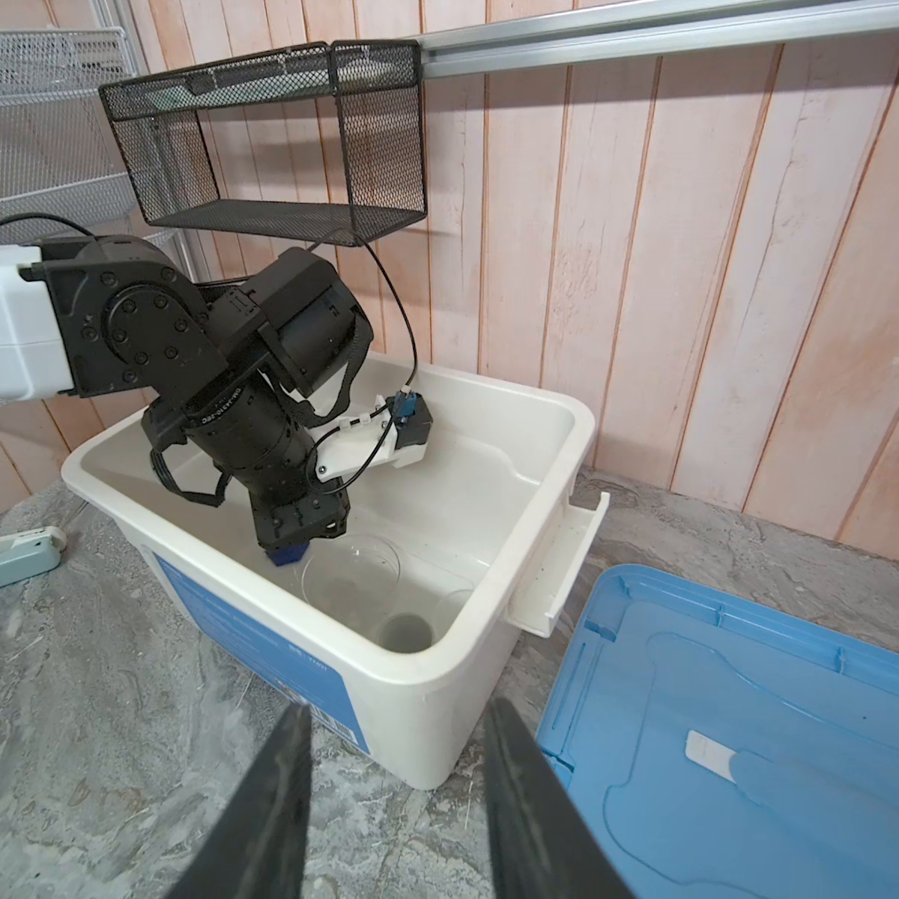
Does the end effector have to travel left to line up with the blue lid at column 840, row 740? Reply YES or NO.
NO.

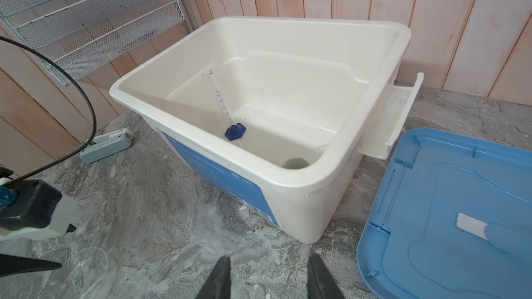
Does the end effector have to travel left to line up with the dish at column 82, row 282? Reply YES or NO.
YES.

